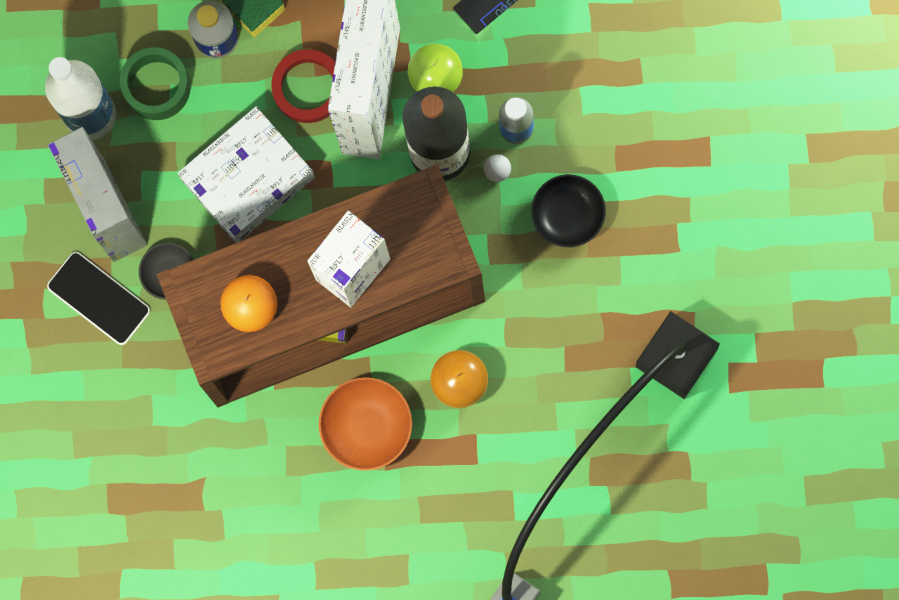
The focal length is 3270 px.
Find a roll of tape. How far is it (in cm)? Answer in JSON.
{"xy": [281, 75], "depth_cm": 475.2}
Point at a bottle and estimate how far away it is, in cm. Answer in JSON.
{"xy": [213, 29], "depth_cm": 467.6}
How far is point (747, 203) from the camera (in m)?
4.72
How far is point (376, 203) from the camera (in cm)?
448.8
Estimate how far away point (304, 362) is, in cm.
469.1
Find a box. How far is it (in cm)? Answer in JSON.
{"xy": [246, 175], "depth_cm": 469.8}
